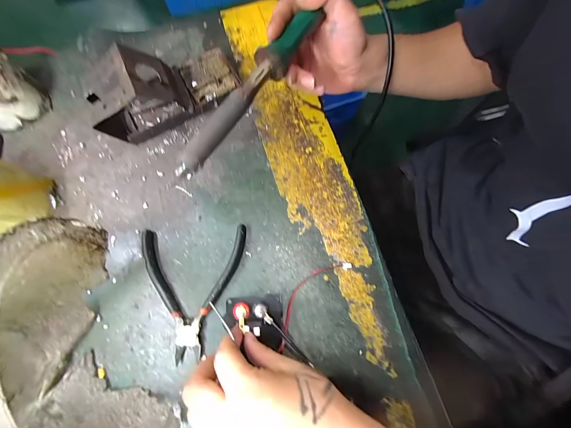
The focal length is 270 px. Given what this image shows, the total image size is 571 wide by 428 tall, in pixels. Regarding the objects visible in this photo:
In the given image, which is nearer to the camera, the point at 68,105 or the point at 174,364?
the point at 174,364

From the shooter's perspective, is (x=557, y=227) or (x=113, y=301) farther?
(x=113, y=301)

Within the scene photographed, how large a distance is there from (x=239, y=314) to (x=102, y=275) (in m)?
0.152

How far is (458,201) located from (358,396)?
271 mm

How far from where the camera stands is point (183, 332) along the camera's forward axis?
275mm

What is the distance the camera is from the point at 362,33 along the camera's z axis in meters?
0.263

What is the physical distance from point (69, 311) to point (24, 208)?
126 millimetres

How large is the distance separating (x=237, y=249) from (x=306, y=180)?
11.8cm

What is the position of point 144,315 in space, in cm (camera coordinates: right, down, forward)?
(-15.2, 10.9, 29.1)

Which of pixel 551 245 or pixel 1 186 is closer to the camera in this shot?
pixel 551 245

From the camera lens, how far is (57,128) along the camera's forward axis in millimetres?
356

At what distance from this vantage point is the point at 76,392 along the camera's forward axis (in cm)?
26.0

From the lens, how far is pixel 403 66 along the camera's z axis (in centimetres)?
32.5

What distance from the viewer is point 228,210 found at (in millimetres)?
323

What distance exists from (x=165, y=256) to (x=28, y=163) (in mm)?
226

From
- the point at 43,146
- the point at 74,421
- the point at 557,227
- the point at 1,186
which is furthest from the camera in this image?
the point at 43,146

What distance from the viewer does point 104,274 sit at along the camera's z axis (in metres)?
0.283

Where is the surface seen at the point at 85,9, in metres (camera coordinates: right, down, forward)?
(-1.024, -1.045, 1.382)

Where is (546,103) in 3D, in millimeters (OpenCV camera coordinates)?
(234, -99, 243)

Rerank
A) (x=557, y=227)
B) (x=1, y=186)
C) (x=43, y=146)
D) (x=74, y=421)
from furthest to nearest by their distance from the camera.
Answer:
(x=43, y=146) > (x=1, y=186) > (x=74, y=421) > (x=557, y=227)

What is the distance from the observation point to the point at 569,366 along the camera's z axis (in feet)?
0.957

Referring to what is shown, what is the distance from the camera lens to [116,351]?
0.282 metres

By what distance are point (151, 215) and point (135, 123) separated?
13.0 centimetres
